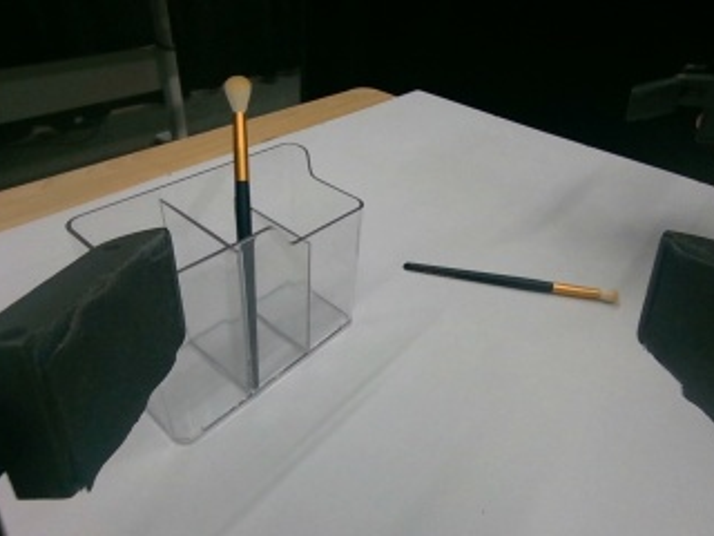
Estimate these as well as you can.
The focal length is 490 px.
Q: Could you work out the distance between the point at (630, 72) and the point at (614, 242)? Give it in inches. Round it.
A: 27 in
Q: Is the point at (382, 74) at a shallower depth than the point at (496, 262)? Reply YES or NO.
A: NO
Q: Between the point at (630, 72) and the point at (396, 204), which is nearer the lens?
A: the point at (396, 204)
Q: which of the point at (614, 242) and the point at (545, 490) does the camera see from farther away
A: the point at (614, 242)
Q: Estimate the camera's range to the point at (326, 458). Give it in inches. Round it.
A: 9 in
